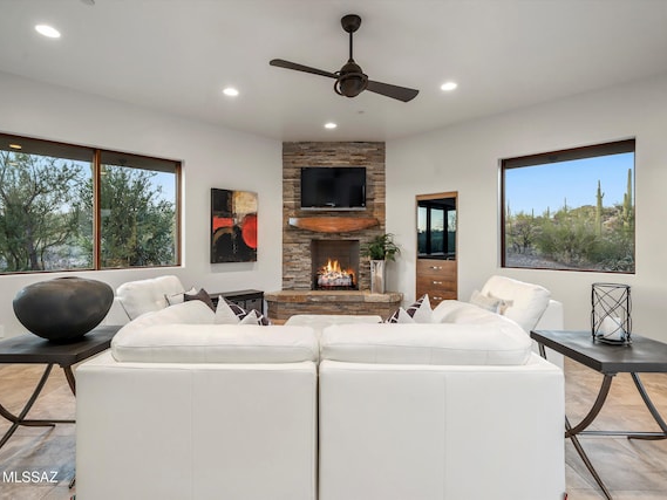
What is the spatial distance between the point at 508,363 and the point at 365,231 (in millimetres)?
4494

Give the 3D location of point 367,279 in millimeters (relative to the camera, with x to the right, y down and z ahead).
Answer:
(529, 459, 5860)

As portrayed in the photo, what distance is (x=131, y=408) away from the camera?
1.42 metres

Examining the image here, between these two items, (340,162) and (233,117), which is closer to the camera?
(233,117)

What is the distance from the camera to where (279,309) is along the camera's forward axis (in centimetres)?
552

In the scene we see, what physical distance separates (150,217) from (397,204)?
348 centimetres

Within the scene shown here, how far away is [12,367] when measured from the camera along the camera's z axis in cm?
353

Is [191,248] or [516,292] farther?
[191,248]

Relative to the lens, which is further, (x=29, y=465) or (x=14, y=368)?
(x=14, y=368)

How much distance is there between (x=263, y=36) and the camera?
293 cm

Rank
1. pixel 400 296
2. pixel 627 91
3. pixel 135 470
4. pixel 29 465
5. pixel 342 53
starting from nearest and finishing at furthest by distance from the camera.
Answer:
pixel 135 470 → pixel 29 465 → pixel 342 53 → pixel 627 91 → pixel 400 296

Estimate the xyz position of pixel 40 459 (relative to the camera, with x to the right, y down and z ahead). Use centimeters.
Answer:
(-155, 111, 197)

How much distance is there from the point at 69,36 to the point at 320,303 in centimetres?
406

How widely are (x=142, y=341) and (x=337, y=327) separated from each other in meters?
0.80

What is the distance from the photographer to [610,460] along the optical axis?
1.99m

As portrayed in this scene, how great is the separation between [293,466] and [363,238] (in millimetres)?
4643

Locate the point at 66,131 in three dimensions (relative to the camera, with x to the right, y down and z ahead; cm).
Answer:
(-279, -124, 389)

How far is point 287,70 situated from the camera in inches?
137

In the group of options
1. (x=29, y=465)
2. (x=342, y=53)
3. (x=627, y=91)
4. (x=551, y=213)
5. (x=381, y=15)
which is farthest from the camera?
(x=551, y=213)

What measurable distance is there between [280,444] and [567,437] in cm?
166

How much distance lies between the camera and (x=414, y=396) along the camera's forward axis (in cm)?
142

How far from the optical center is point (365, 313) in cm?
551

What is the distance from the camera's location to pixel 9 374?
130 inches
